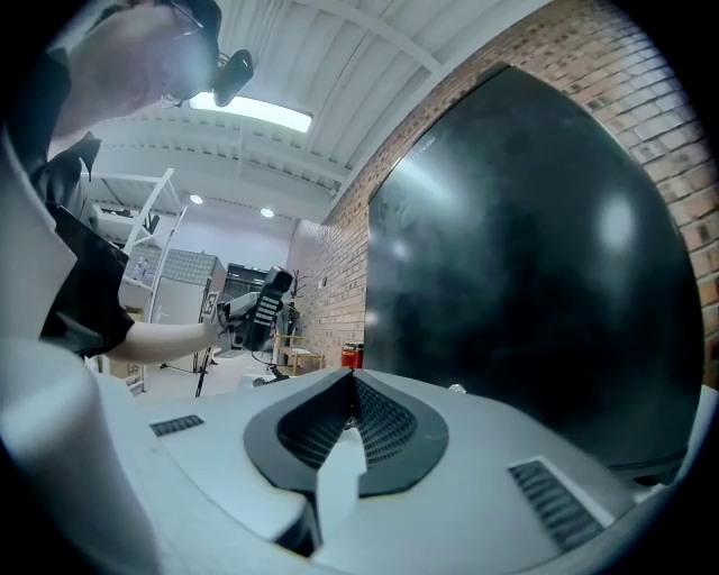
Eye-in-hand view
So how far away from us is the raised handset at (263, 304) in this picture? (in meters)
0.31
Less than 0.7 metres between the lens and the surface at (361, 318)? Yes or no?
No.
Tell me if the surface at (425, 334) is farther away than the surface at (351, 215). Yes or no?
No.
